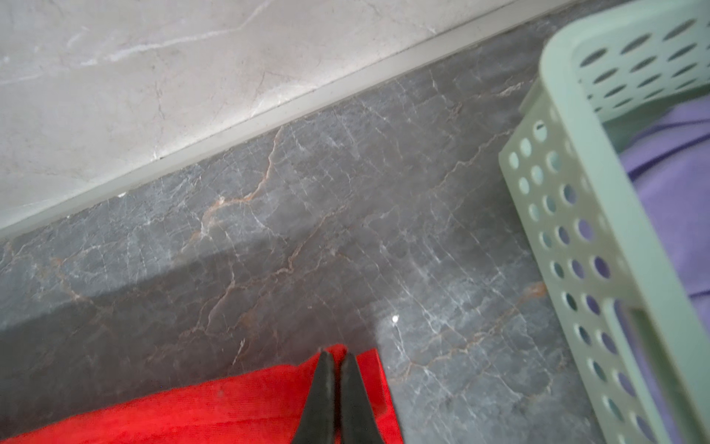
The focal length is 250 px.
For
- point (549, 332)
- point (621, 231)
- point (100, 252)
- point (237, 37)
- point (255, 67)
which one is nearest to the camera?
point (621, 231)

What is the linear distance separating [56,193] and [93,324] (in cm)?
14.0

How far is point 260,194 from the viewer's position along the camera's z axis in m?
0.201

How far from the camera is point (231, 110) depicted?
8.88 inches

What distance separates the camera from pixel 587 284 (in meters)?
0.109

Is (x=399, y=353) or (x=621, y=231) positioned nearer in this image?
(x=621, y=231)

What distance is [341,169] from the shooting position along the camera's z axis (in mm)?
190

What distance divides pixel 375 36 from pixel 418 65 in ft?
0.129

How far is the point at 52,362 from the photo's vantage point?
212mm

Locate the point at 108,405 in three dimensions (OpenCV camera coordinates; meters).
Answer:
(-0.180, 0.133, 0.192)

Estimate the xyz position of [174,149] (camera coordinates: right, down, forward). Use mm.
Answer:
(-165, -67, 247)

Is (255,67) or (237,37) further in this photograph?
(255,67)

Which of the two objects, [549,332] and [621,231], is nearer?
[621,231]

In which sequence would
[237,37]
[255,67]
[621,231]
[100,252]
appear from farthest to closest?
[100,252] > [255,67] > [237,37] > [621,231]

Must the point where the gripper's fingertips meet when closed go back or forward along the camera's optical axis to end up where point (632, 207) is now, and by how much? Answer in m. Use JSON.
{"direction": "back", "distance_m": 0.018}

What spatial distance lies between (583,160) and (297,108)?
0.624 feet

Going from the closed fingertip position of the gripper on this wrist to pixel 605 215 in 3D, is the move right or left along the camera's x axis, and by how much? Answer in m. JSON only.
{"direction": "right", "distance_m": 0.085}

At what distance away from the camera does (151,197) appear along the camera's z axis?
22.5cm

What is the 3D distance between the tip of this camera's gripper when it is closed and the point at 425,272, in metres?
0.090

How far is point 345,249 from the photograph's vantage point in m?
0.177

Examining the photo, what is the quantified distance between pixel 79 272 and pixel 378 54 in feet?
1.045

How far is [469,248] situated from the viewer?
160mm

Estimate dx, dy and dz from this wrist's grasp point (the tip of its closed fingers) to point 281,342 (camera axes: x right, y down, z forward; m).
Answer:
(-0.040, 0.029, 0.079)

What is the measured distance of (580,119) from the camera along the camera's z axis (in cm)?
8.4

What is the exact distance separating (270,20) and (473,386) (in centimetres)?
24.9

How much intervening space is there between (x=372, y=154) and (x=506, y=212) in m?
0.097

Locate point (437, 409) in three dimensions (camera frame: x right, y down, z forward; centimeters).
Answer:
(5.7, 10.4, 14.6)
